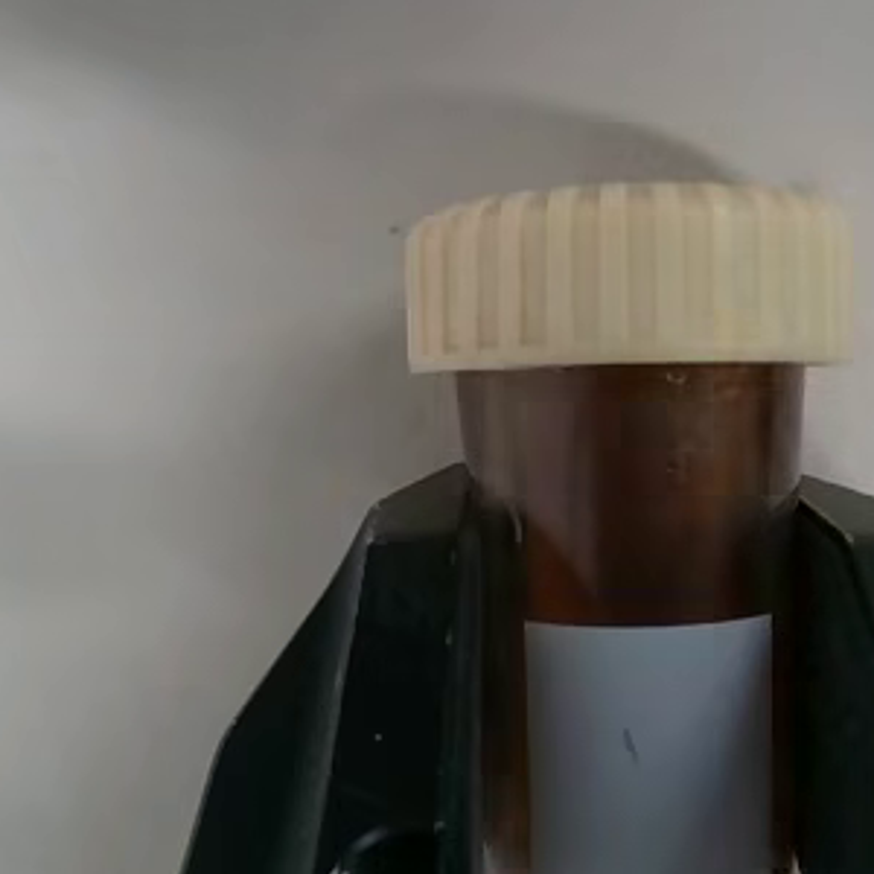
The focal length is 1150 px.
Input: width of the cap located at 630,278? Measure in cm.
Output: My estimate is 1.2 cm.
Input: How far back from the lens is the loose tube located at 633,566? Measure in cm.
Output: It's roughly 7.8 cm from the lens.
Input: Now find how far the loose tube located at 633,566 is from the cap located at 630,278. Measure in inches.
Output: My estimate is 0.8 in.
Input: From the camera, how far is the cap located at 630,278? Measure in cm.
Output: I'd say 7.4 cm.
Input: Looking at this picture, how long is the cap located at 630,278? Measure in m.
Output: Roughly 0.032 m at its longest.
